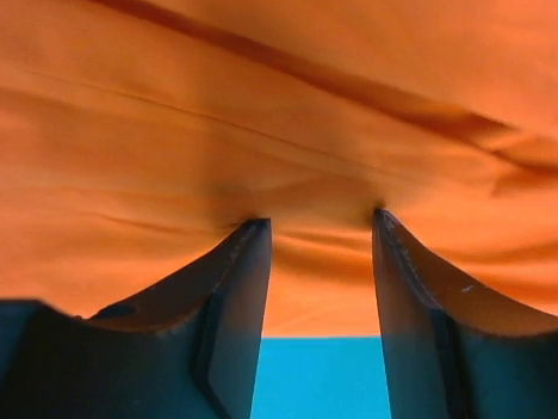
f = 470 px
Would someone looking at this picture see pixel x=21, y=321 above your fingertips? no
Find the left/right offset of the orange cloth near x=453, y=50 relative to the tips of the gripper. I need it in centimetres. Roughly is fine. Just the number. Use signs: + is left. -4
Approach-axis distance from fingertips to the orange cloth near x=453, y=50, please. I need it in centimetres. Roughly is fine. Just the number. 2
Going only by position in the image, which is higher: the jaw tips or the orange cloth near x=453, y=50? the orange cloth near x=453, y=50
